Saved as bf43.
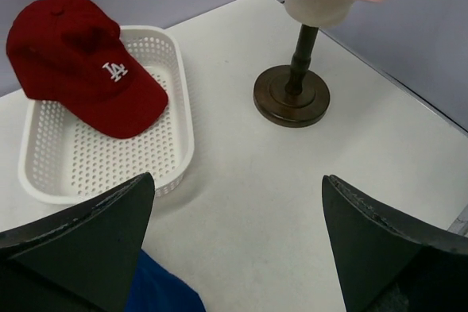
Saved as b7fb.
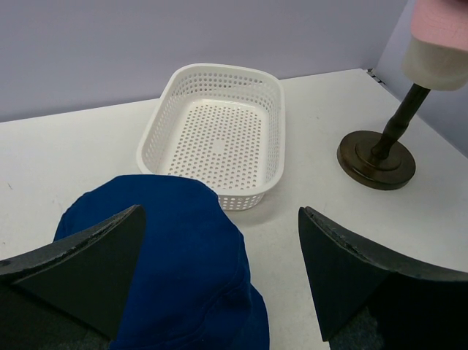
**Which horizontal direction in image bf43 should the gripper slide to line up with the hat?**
Left

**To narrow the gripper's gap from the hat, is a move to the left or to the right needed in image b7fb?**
Right

